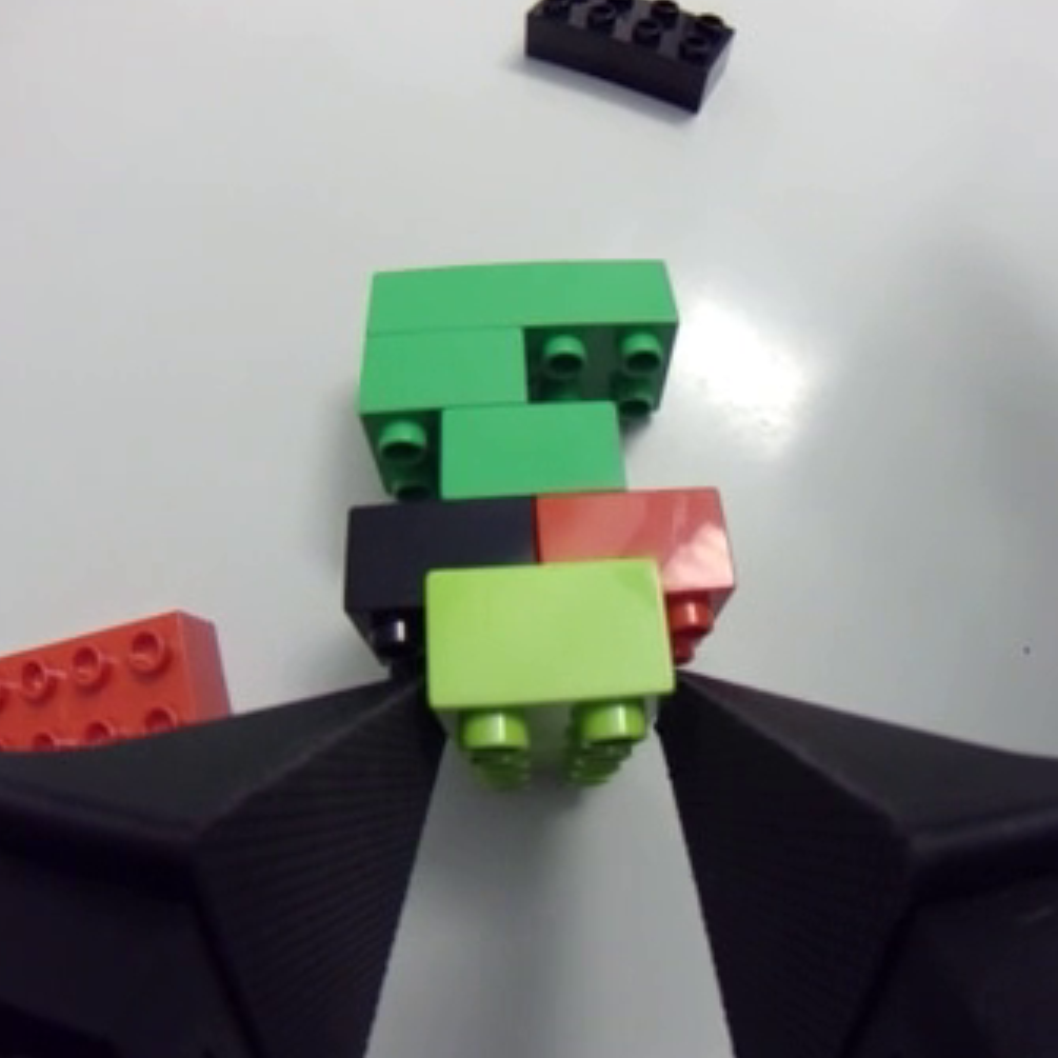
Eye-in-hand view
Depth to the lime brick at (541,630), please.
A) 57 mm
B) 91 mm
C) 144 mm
B

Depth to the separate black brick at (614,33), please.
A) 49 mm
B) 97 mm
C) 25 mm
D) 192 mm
D

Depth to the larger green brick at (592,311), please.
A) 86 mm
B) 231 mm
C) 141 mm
C

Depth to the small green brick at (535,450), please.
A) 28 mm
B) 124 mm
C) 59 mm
B

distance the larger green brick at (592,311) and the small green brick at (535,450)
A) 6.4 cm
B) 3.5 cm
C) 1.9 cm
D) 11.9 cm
B

